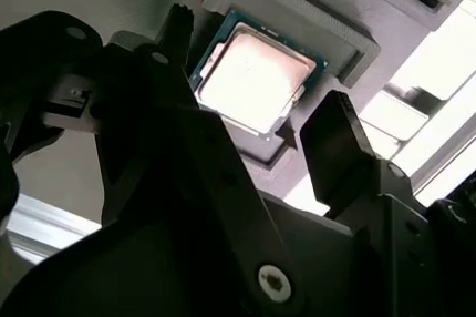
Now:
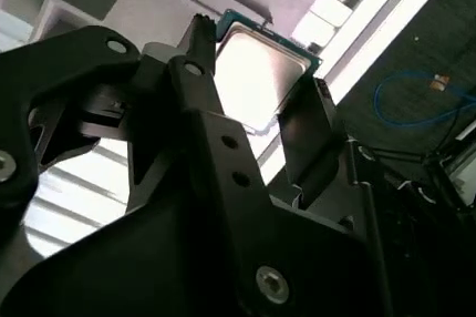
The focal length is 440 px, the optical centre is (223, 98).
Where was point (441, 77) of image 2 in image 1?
hidden
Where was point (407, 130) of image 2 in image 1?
hidden
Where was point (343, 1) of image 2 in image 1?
[410, 98]
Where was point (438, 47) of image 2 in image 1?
hidden
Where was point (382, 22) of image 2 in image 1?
[471, 128]
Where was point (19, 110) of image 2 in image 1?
on the gripper
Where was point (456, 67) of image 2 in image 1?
out of view
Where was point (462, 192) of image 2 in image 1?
out of view
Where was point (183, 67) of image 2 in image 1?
on the gripper
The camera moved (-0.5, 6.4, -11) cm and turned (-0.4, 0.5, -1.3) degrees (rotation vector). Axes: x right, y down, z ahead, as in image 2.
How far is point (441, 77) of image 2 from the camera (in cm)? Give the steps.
Same point in image 1: hidden, so can't triangulate
Depth ~ 125.5 cm
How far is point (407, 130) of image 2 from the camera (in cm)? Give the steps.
Same point in image 1: hidden, so can't triangulate
Depth ~ 135.0 cm
